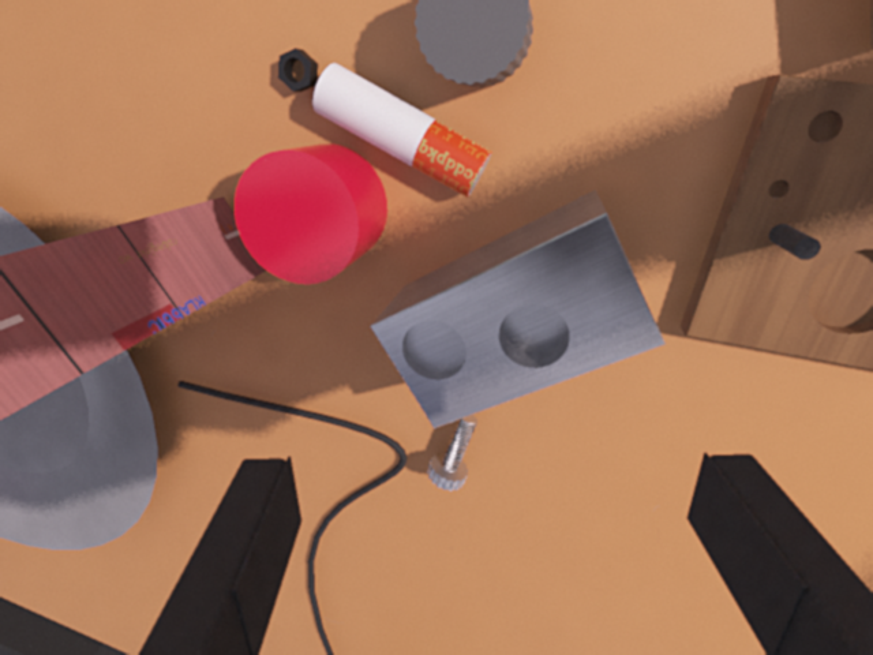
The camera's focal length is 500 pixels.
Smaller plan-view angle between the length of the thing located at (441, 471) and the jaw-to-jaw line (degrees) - 71 deg
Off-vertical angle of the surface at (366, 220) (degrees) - 0 deg
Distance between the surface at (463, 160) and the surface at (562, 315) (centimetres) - 6.5 centimetres
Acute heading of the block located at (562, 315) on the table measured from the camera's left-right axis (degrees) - 30 deg
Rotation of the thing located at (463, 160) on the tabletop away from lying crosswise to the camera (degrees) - 27 deg
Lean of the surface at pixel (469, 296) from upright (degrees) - 90 deg
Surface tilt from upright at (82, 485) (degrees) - 73 deg
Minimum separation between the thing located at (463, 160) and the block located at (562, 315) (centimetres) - 2.1 centimetres
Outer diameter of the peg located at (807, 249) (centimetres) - 0.7 centimetres
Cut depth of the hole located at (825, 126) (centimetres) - 0.4 centimetres
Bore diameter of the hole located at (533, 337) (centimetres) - 2.3 centimetres
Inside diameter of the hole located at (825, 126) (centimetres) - 0.9 centimetres
